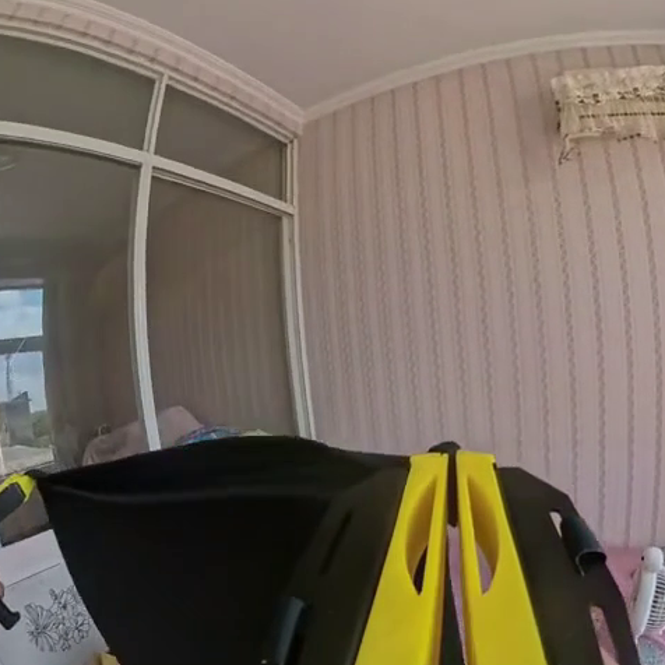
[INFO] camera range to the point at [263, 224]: 2.08 m
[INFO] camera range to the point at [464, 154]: 1.63 m
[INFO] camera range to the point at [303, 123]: 2.18 m
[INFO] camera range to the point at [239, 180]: 1.96 m
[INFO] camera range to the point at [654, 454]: 1.08 m
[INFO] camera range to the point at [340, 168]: 2.00 m
